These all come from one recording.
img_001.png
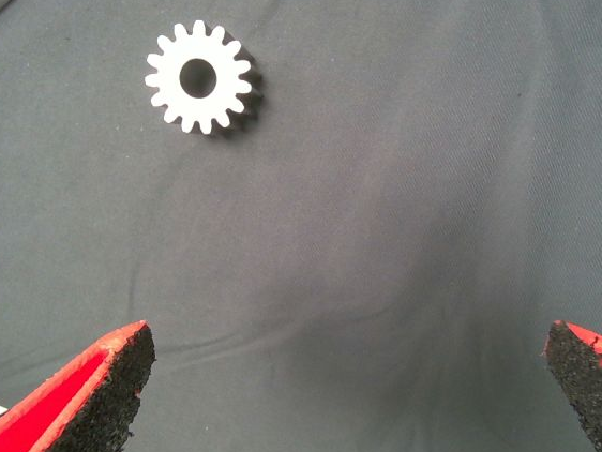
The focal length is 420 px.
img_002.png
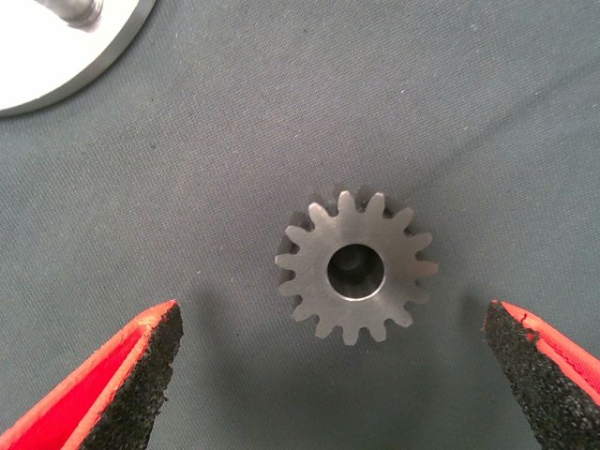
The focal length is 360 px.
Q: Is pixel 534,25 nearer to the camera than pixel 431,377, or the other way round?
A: Pixel 534,25.
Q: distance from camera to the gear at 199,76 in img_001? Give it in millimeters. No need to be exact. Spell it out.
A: One hundred sixty-eight millimetres.
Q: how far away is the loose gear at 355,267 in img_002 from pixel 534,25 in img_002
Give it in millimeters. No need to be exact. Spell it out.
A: Eighty-seven millimetres.
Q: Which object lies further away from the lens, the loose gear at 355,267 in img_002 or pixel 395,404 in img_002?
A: Pixel 395,404 in img_002.
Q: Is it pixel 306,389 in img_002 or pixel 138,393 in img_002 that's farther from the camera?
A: Pixel 306,389 in img_002.
